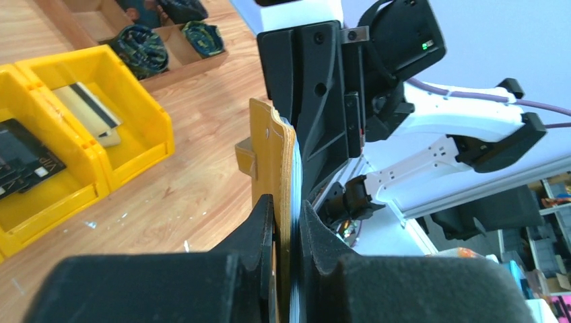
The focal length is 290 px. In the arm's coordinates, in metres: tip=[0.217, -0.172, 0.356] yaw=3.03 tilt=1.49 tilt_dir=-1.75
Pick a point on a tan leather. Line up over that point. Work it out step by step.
Tan leather: at (268, 134)
Spot straight below the gripper: (123, 291)
Offset right in the picture ≈ -0.024 m (measured in the arm's xy plane; from this camera angle, the point appears right of the landing spot)
Offset up in the picture ≈ 0.020 m
Picture right, in the arm's axes = (cos(yaw), sin(yaw)) = (cos(3.03), sin(3.03)) = (-0.994, 0.111)
Picture up, in the arm's axes = (-sin(yaw), cos(yaw)) = (-0.111, -0.994)
Move = offset right · picture right + offset up · picture up = -0.024 · (-0.994, 0.111) + 0.020 · (-0.111, -0.994) = (0.022, -0.023) m
New position = tip + move = (0.217, -0.172) + (0.022, -0.023) = (0.239, -0.195) m
Distance to move = √(0.022² + (-0.023)²) = 0.032 m
Lined up before moving (within 0.02 m)? 0.032 ≥ 0.02, so no
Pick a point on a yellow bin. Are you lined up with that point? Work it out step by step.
Yellow bin: at (91, 66)
Spot straight below the gripper: (123, 291)
Offset right in the picture ≈ -0.147 m
Offset up in the picture ≈ 0.285 m
Picture right, in the arm's axes = (cos(yaw), sin(yaw)) = (cos(3.03), sin(3.03)) = (-0.994, 0.111)
Picture up, in the arm's axes = (-sin(yaw), cos(yaw)) = (-0.111, -0.994)
Move = offset right · picture right + offset up · picture up = -0.147 · (-0.994, 0.111) + 0.285 · (-0.111, -0.994) = (0.114, -0.300) m
New position = tip + move = (0.217, -0.172) + (0.114, -0.300) = (0.331, -0.472) m
Distance to move = √(0.114² + (-0.300)²) = 0.321 m
Lined up (within 0.02 m)? 0.321 ≥ 0.02, so no
